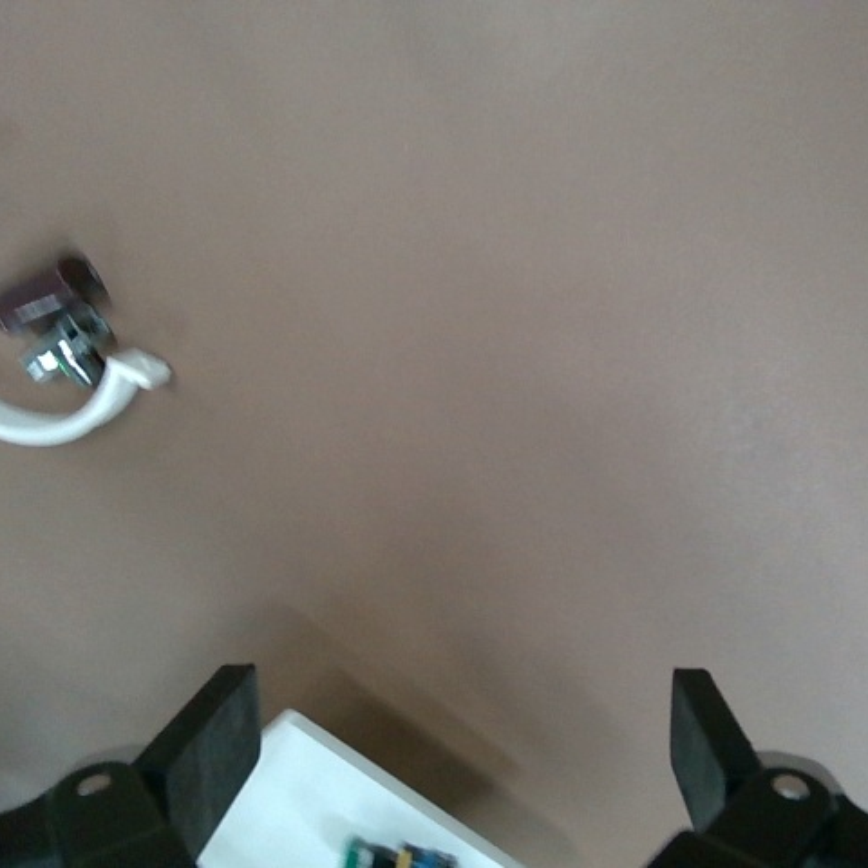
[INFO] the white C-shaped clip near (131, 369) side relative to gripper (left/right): left
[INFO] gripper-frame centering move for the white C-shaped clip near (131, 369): left 22.4 cm, up 8.3 cm
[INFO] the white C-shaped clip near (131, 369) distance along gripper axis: 27.4 cm
